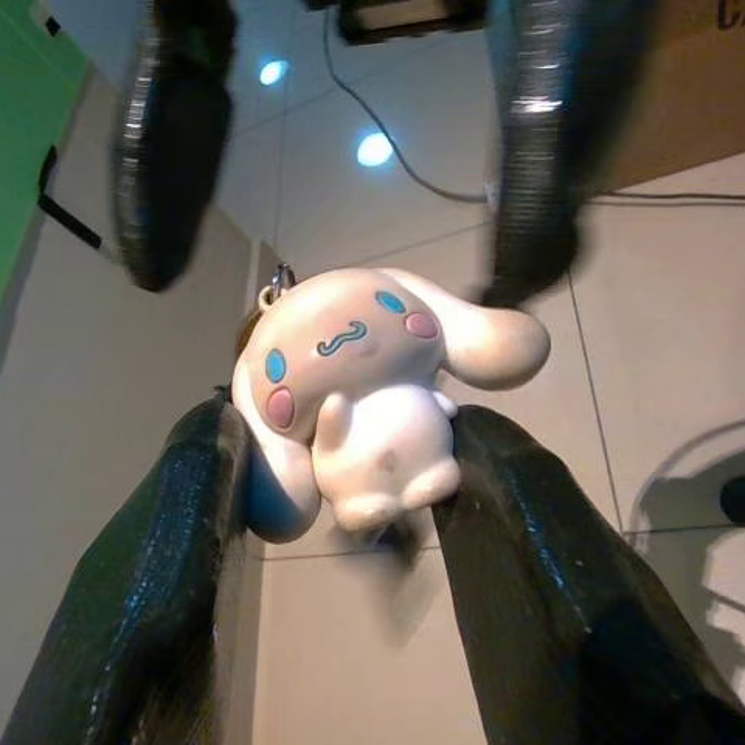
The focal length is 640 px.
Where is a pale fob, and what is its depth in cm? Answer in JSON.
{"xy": [340, 402], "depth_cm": 9.0}
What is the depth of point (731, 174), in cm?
92.5
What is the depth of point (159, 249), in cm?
11.8
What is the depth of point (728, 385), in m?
0.828
